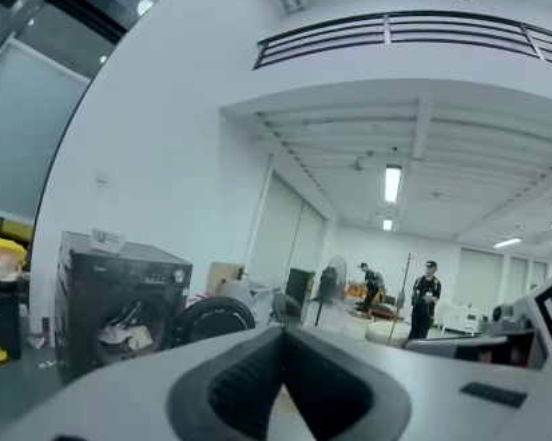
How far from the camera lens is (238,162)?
2414 mm

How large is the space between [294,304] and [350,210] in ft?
11.29

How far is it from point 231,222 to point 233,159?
0.77m

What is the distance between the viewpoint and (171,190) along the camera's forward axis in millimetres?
1726

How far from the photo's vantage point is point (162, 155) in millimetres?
1587

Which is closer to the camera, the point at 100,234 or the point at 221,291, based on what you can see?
the point at 100,234

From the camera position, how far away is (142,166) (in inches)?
57.25

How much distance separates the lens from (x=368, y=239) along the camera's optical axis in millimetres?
5854

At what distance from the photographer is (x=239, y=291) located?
2208 mm

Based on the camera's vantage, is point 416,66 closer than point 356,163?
Yes

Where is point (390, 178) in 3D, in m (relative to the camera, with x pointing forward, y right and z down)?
(2.378, 1.485, -0.557)

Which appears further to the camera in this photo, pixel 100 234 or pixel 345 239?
pixel 345 239

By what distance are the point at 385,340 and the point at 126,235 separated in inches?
146.48

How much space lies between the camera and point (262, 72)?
6.050 ft

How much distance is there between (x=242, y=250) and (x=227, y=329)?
68.61 inches

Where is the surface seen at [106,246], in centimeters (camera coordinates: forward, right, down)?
(69.9, -71.3, 10.3)

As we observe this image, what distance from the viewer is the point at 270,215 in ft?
11.31

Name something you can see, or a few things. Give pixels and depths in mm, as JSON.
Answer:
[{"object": "machine", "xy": [112, 297], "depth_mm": 655}]
